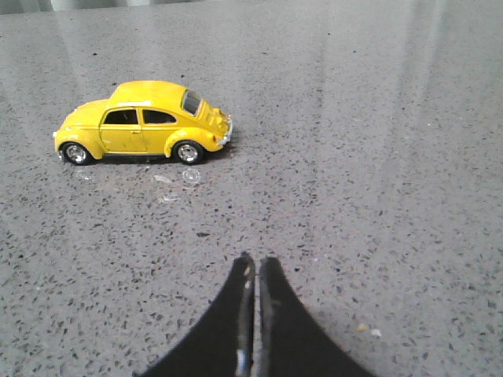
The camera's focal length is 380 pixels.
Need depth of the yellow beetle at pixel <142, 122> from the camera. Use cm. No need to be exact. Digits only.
23
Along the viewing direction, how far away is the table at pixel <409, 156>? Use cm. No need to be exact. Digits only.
24
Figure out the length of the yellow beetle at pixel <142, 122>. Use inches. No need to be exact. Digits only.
4
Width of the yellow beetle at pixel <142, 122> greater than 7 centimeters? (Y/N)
N
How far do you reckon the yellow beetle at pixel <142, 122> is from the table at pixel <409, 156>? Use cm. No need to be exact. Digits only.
16
